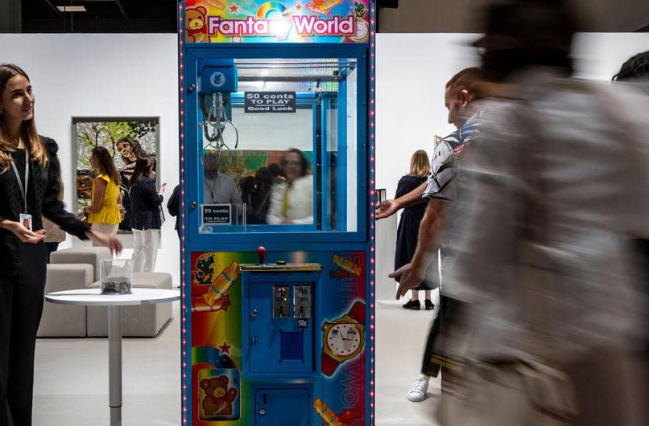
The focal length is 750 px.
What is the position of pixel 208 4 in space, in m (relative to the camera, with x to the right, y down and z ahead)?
(-0.48, -0.86, 3.08)

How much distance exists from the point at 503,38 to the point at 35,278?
232 centimetres

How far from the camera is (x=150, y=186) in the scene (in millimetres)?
8046

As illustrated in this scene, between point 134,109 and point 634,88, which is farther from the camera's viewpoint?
point 134,109

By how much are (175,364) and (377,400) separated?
1586mm

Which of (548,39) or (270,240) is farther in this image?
(270,240)

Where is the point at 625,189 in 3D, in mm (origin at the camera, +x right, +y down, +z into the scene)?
(557, -44, 1423)

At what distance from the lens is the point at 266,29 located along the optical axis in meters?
3.10

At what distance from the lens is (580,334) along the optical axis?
4.60 feet

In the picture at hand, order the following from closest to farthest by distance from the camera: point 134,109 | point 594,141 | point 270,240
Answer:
point 594,141, point 270,240, point 134,109

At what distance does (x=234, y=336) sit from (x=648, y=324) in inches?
78.8

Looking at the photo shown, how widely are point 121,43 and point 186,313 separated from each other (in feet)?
23.2

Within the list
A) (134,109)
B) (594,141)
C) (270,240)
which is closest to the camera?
(594,141)

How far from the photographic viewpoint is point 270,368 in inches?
124

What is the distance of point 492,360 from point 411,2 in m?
12.7

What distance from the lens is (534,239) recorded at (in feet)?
4.62

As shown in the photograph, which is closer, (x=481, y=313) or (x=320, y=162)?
(x=481, y=313)

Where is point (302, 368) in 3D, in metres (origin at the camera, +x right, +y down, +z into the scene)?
(-0.10, 0.66, 3.17)

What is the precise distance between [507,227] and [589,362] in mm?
294

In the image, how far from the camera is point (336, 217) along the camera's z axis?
11.0 feet

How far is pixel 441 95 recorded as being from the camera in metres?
9.17

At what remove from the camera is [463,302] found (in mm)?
1511

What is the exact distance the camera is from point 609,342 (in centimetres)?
141
